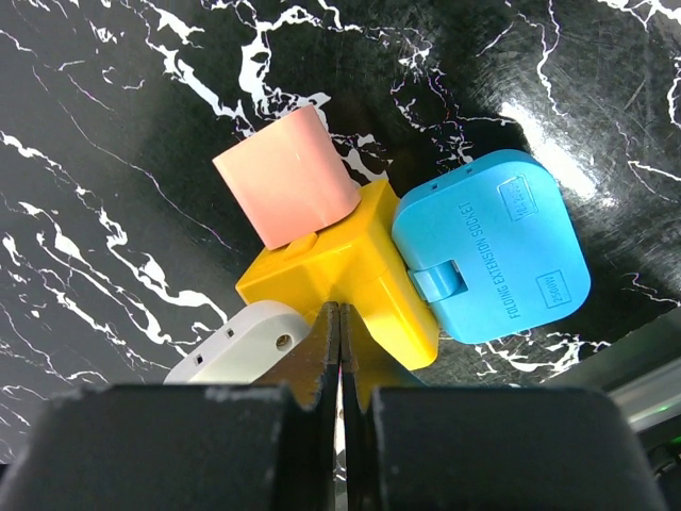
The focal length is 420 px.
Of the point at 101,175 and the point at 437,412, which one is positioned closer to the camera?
the point at 437,412

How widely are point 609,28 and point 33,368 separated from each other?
1.405ft

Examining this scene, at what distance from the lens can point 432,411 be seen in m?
0.032

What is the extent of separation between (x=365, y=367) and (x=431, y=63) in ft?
0.417

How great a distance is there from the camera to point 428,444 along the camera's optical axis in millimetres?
31

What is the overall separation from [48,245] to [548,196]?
0.939 feet

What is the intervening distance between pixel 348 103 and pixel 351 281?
81 millimetres

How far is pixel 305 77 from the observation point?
0.176 meters

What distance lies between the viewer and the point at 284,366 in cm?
9.0

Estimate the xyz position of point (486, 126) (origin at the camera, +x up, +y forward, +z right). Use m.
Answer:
(0.054, 0.167, 0.057)

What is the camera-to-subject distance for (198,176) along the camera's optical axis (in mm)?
212

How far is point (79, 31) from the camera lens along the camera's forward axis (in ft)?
0.629

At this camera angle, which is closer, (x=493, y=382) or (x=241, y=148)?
(x=241, y=148)

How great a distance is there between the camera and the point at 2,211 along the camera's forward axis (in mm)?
259

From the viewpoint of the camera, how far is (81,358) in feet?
1.018

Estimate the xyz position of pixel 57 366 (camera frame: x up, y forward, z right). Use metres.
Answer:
(-0.084, 0.324, -0.225)

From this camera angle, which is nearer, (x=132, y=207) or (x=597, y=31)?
(x=597, y=31)

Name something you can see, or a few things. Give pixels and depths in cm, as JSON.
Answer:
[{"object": "blue plug", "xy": [491, 261], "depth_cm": 14.3}]
